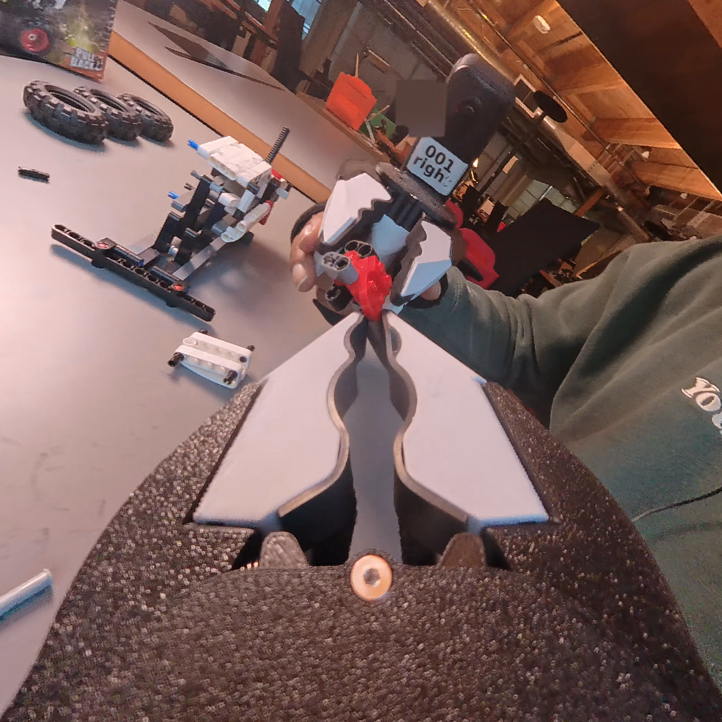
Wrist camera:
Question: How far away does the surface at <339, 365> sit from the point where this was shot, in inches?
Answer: 4.1

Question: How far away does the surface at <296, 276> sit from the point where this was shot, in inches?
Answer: 8.4

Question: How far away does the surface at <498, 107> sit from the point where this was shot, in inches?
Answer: 8.5

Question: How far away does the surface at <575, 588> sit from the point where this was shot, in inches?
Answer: 2.1

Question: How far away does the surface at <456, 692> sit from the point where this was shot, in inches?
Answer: 1.7

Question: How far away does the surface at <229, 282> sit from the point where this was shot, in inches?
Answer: 12.3

